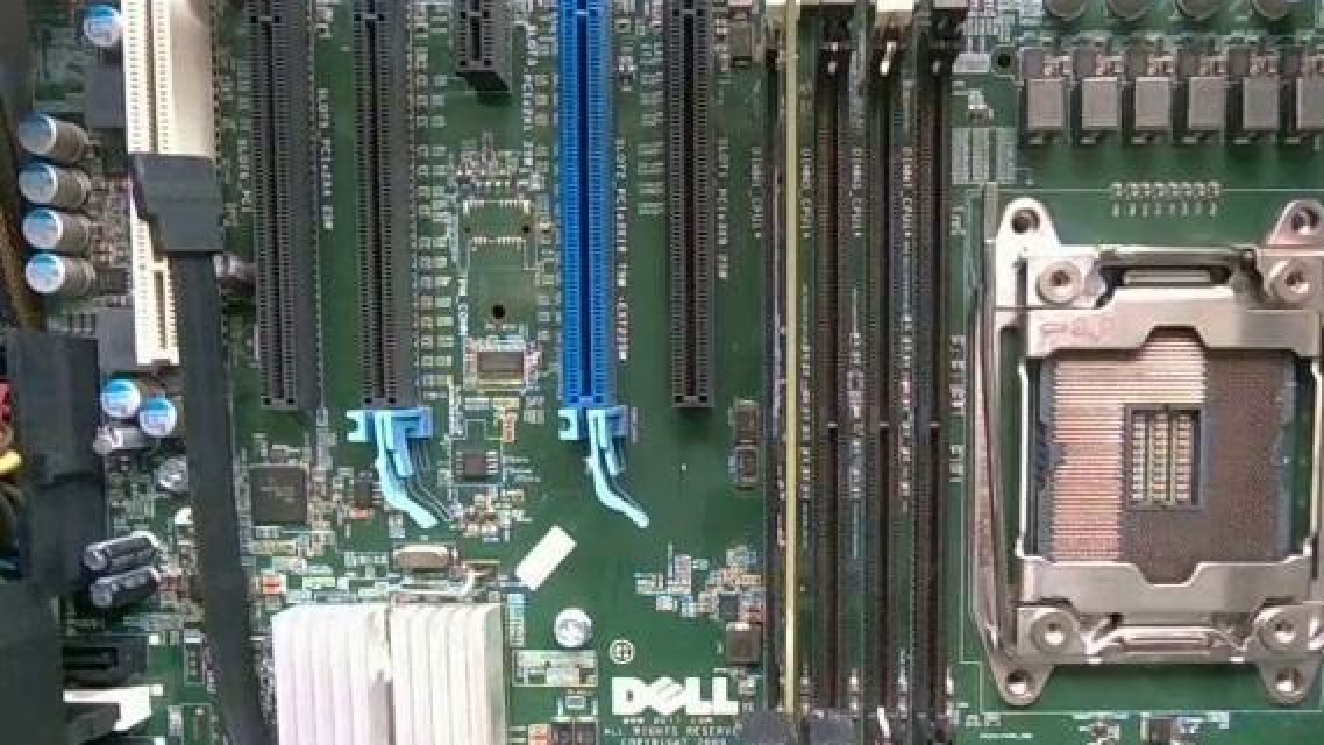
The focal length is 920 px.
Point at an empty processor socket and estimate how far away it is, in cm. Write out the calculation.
Location: (1166, 445)
Edges: (1159, 246), (1162, 661)
Apparent size = sqrt((1162 - 1159)^2 + (661 - 246)^2) = 415 px
Real size ≈ 8.4 cm
Distance from the camera = focal length * real size / apparent size = 920 * 8.4 / 415 = 18.6 cm
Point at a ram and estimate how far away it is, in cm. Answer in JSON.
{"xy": [785, 355], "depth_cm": 18.7}
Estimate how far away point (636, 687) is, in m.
0.19
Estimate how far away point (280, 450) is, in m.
0.19
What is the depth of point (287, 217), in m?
0.18
